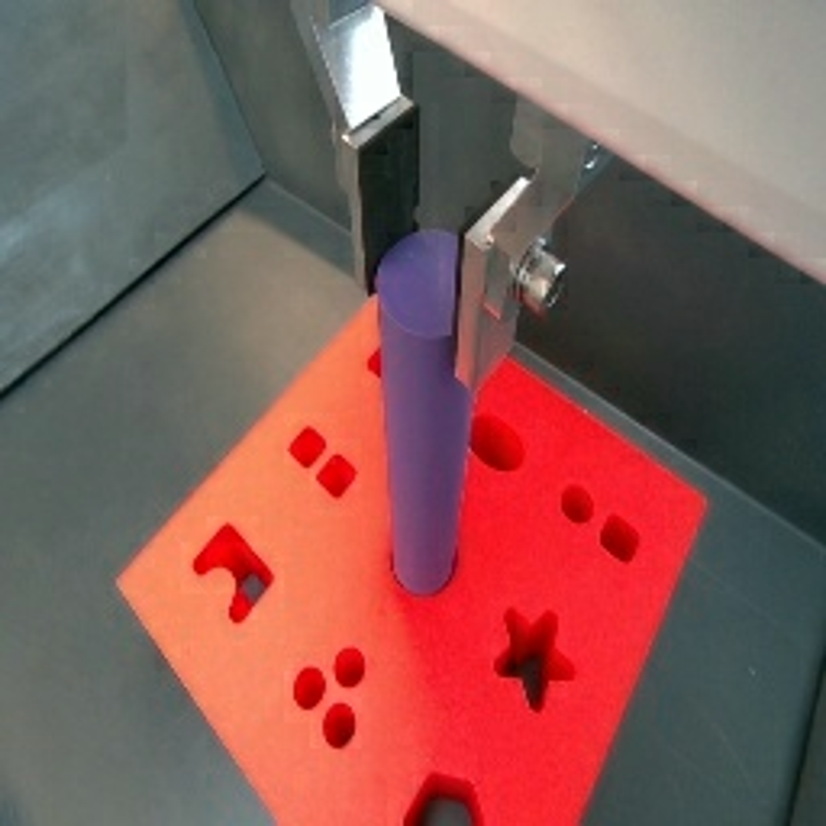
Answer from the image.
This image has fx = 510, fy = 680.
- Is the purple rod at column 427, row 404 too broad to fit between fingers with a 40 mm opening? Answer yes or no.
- No.
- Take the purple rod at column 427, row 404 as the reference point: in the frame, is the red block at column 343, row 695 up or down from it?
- Down.
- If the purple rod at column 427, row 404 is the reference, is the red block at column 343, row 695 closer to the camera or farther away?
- Farther.
